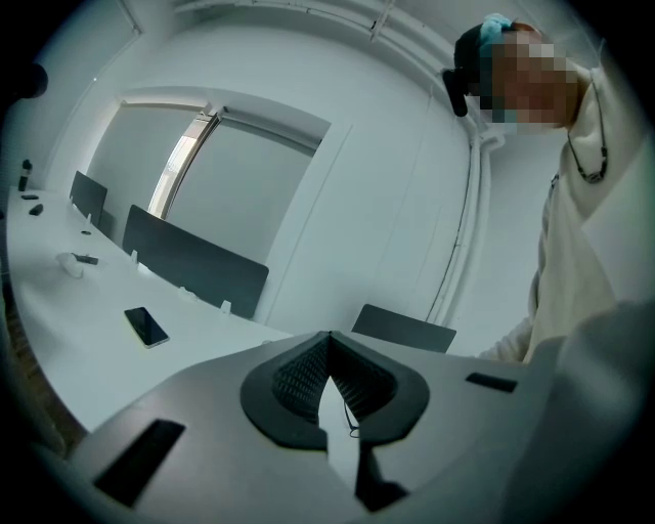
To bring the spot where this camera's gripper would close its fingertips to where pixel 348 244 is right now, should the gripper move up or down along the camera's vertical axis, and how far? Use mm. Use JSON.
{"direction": "up", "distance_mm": 122}

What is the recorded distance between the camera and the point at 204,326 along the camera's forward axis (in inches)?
16.07

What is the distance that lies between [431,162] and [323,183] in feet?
2.696

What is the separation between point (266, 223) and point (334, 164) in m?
0.465

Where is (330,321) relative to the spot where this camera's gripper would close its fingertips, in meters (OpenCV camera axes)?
(-0.005, 0.274, 0.646)

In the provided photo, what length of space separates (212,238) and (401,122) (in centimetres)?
139.2

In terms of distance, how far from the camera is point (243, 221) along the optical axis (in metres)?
0.756

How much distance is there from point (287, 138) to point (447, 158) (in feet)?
3.908

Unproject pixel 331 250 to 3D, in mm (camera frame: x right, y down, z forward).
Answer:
(8, -38, 727)

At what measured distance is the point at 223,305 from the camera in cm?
53.6

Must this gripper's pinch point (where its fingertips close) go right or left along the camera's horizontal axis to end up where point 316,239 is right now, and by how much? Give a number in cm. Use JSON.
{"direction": "left", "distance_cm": 6.7}

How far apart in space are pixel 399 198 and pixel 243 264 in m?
0.862

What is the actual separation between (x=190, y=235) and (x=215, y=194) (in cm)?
34.9

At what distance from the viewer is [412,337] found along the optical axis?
734 mm

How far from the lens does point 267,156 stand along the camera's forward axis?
2.486ft

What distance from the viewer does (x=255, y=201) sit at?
2.508 feet

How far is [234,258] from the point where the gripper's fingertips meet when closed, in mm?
568

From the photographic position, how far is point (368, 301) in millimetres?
803

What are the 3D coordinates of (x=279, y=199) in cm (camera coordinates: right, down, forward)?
(-27.0, -32.3, 79.1)

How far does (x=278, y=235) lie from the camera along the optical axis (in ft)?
2.097

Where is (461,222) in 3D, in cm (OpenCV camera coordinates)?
(101.5, -27.5, 96.3)

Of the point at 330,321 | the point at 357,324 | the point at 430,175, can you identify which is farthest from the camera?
the point at 430,175

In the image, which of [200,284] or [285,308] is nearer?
[200,284]

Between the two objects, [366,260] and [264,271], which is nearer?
[264,271]

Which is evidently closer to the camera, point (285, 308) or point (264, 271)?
point (264, 271)

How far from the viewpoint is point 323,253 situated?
720mm

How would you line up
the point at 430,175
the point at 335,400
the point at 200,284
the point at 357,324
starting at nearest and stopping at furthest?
the point at 335,400, the point at 200,284, the point at 357,324, the point at 430,175
